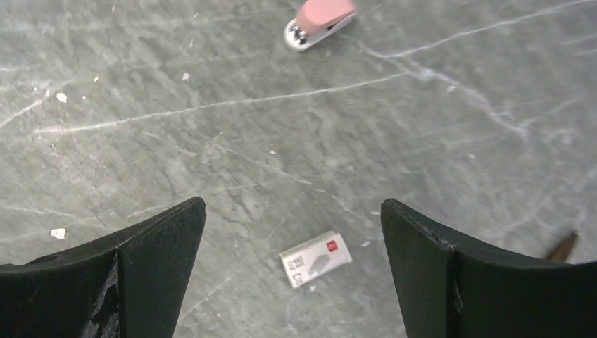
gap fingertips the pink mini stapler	171 millimetres.
